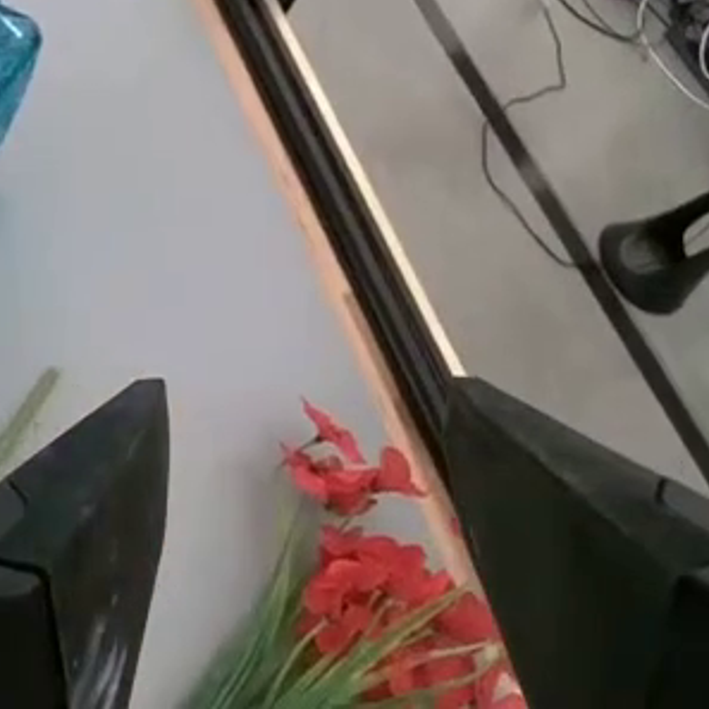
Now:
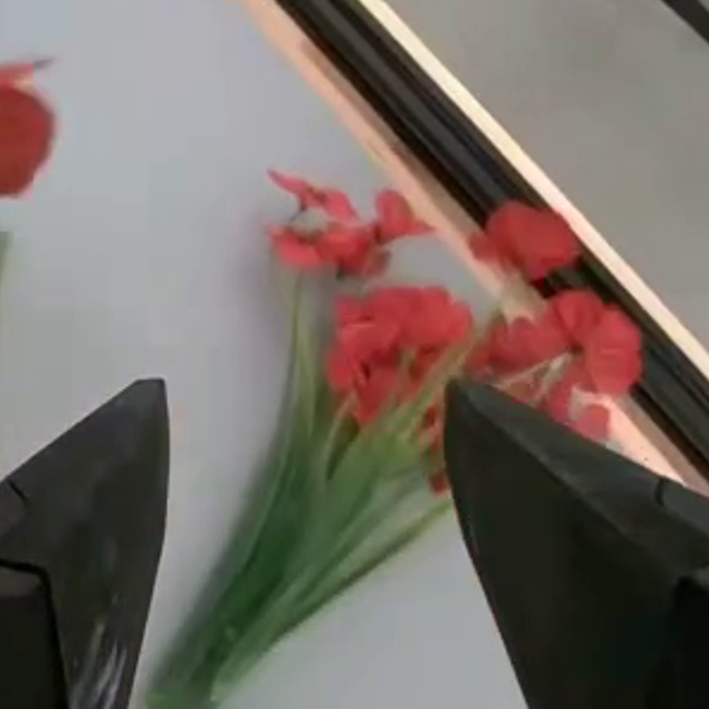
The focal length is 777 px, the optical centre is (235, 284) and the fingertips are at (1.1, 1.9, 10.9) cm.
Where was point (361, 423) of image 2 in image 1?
[324, 651]
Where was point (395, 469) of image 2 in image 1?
[339, 702]
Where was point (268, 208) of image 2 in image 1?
[285, 428]
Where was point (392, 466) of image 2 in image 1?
[337, 700]
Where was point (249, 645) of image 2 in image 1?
out of view
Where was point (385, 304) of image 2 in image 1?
[372, 550]
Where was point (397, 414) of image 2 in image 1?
[358, 652]
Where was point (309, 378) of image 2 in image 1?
[284, 589]
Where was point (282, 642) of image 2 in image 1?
out of view
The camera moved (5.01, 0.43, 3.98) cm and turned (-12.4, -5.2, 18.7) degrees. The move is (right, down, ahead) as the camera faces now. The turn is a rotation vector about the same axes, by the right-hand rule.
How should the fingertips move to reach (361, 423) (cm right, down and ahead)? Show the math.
In image 1: (324, 651)
Lens distortion: small
Without the rotation = (324, 651) rotated by (12.4, 5.2, -18.7) degrees = (469, 414)
Disparity in x = 469 - 361 = 108 px
Pixels from centre = 469 - 235 = 234 px
Depth = (focal length * move right - pixels from centre * move ahead) / disparity = (777 * 5.01 - 234 * 3.98) / 108 = (3892.77 - 931.32) / 108 = 2961.45 / 108 = 27.4 cm
Right of the camera = (x - centre x) * depth / focal length = (361 - 235) * 27.4 / 777 = 4.4 cm
Down from the camera = (y - centre y) * depth / focal length = (423 - 284) * 27.4 / 777 = 4.9 cm
From the fingertips = (right, down, depth) - fingertips = (4.4, 4.9, 27.4) - (1.1, 1.9, 10.9) = (3.3, 3.0, 16.5) cm
If I closed now, would that point be between the fingertips? no
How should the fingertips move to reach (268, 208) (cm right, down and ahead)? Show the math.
In image 1: (285, 428)
Lens distortion: small
Without the rotation = (285, 428) rotated by (12.4, 5.2, -18.7) degrees = (371, 227)
Disparity in x = 371 - 268 = 103 px
Pixels from centre = 371 - 235 = 136 px
Depth = (focal length * move right - pixels from centre * move ahead) / disparity = (777 * 5.01 - 136 * 3.98) / 103 = (3892.77 - 541.28) / 103 = 3351.49 / 103 = 32.5 cm
Right of the camera = (x - centre x) * depth / focal length = (268 - 235) * 32.5 / 777 = 1.4 cm
Down from the camera = (y - centre y) * depth / focal length = (208 - 284) * 32.5 / 777 = -3.2 cm
From the fingertips = (right, down, depth) - fingertips = (1.4, -3.2, 32.5) - (1.1, 1.9, 10.9) = (0.3, -5.1, 21.6) cm
If I closed now, would that point be between the fingertips? no
